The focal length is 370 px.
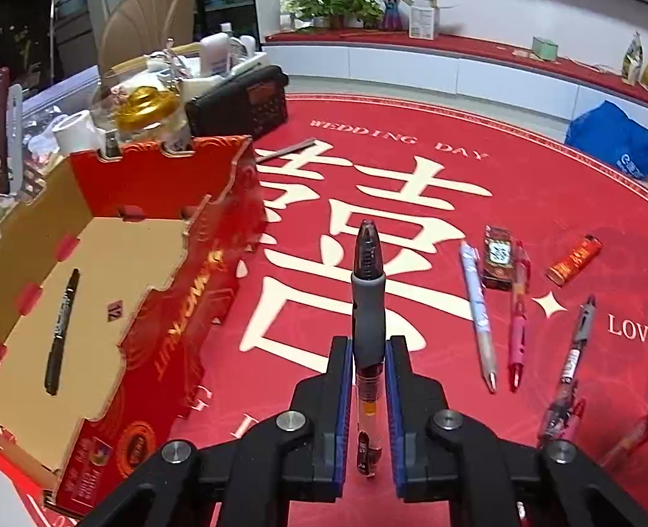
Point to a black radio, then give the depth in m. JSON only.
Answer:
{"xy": [239, 101], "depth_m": 0.437}

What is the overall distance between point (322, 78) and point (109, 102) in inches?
60.49

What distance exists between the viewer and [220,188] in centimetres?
33.3

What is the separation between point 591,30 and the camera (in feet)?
3.800

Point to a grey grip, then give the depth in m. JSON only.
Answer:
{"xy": [368, 302], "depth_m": 0.113}

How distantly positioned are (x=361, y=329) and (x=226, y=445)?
0.183 feet

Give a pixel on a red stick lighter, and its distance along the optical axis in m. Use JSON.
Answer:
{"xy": [574, 261], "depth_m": 0.266}

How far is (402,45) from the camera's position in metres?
1.471

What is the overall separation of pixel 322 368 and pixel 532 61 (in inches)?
64.39

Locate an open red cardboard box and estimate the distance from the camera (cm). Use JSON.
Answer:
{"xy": [157, 302], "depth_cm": 18.6}

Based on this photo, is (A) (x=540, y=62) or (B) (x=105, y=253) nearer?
(B) (x=105, y=253)

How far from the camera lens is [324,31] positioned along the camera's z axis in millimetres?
1735

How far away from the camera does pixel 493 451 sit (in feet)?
0.213

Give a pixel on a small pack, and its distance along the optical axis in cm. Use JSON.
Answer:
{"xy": [498, 259], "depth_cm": 27.7}

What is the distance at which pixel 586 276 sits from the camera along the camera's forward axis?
264 mm

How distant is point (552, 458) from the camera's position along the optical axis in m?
0.059

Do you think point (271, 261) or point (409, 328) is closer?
point (409, 328)

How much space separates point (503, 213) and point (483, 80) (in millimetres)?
1415

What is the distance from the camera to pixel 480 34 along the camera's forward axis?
4.920ft

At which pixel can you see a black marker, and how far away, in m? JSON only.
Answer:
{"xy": [61, 332], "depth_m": 0.267}

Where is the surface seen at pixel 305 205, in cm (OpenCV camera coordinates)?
(-1.9, -5.7, 37.0)

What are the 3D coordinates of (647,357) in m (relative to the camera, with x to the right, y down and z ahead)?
(0.243, 0.075, 0.198)

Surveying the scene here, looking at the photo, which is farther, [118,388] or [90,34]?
[90,34]
